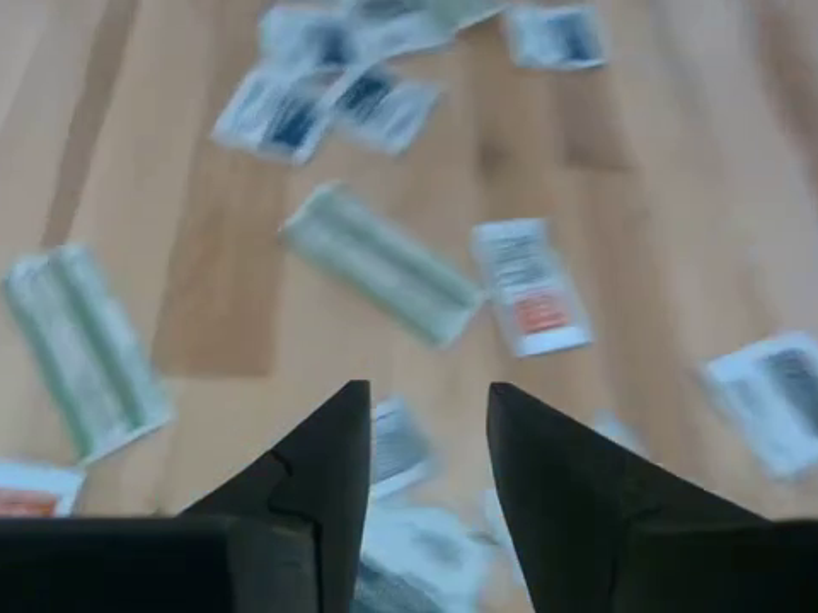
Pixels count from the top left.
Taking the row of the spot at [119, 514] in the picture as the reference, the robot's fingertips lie above it.
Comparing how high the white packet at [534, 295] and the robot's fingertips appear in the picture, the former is higher.
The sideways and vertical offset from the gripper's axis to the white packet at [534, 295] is 5.5 cm to the right and 2.1 cm down.
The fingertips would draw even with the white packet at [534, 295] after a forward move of 12.9 cm.
